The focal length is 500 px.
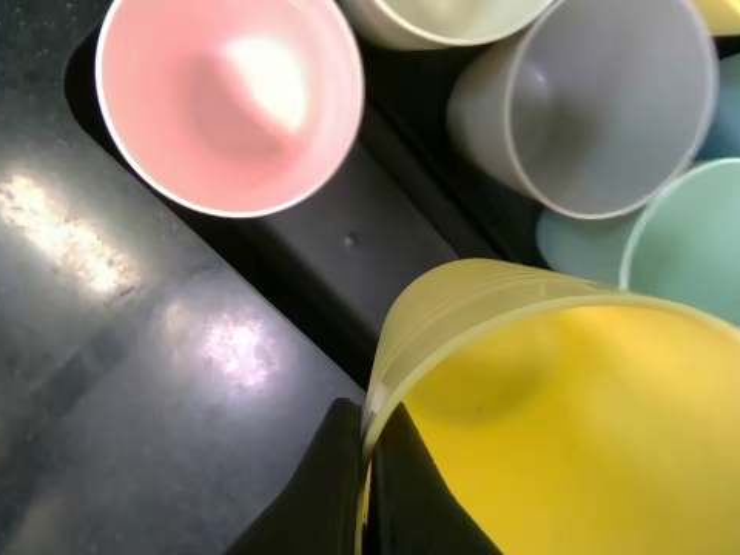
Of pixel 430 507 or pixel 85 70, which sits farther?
pixel 85 70

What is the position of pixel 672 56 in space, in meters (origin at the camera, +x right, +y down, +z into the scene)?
(0.106, -0.078, 0.182)

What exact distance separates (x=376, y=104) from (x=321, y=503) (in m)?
0.201

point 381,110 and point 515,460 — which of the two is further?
point 381,110

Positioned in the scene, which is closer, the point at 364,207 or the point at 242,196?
the point at 242,196

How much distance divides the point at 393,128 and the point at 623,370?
0.155 m

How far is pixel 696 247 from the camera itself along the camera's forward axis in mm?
227

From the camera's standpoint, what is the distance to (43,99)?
203mm

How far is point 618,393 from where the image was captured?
125 millimetres

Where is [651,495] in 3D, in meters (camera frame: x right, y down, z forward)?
(0.062, 0.048, 0.114)

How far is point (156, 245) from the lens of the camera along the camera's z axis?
22.8cm

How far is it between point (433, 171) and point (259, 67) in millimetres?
94

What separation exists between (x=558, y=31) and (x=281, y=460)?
25.1 centimetres

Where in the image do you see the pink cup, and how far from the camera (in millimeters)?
[232, 100], 215 millimeters

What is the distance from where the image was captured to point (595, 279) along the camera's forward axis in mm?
220

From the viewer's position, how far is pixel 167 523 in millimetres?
264

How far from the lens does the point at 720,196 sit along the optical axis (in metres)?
0.208

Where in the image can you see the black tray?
(318,253)

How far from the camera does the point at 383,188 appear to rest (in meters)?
0.245

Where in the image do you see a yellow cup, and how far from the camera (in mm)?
[597, 417], 130 mm
